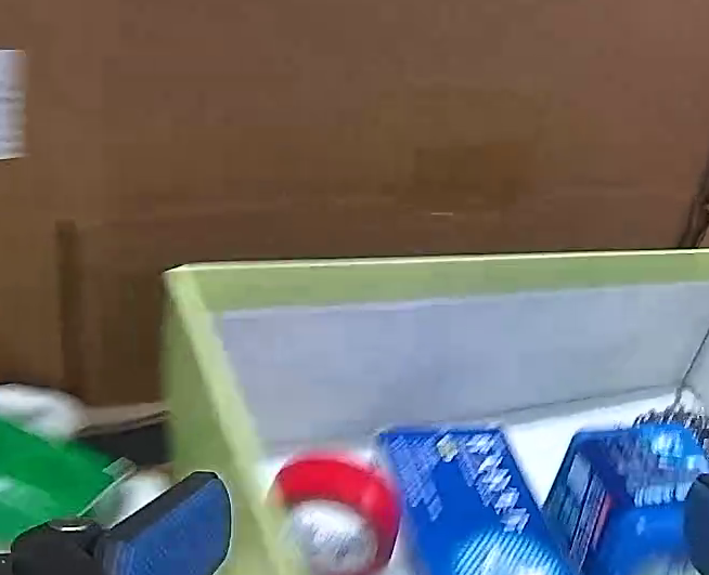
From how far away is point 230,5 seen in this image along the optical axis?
26.4 centimetres

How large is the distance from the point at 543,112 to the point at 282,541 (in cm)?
23.7

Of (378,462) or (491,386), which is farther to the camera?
(491,386)

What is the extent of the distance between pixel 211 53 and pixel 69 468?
0.15 metres

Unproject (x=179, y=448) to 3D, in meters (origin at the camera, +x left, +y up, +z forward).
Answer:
(0.065, -0.058, 0.286)

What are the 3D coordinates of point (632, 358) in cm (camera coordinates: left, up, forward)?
(-13.5, -3.5, 37.6)

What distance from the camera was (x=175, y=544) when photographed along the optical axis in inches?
4.69

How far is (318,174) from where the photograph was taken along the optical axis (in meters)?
0.32

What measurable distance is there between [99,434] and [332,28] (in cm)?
18.6

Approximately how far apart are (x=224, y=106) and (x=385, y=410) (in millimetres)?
139

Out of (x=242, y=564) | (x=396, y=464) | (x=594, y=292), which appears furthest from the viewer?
(x=594, y=292)

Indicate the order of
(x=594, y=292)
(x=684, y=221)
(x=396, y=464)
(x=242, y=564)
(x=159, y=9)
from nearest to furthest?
1. (x=242, y=564)
2. (x=159, y=9)
3. (x=396, y=464)
4. (x=594, y=292)
5. (x=684, y=221)

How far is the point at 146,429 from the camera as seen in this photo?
0.33m

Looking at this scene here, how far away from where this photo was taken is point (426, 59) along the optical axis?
0.31 meters

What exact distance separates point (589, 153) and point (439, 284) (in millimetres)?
121

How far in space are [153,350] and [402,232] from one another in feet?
0.39

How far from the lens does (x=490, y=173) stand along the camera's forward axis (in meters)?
0.35

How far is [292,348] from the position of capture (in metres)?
0.30

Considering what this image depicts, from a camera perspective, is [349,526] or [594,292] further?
[594,292]

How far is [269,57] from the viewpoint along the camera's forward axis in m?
0.28

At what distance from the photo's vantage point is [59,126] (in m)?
0.26

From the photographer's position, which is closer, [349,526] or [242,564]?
[242,564]

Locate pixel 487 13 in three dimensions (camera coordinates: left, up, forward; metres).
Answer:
(-0.051, 0.109, 0.305)
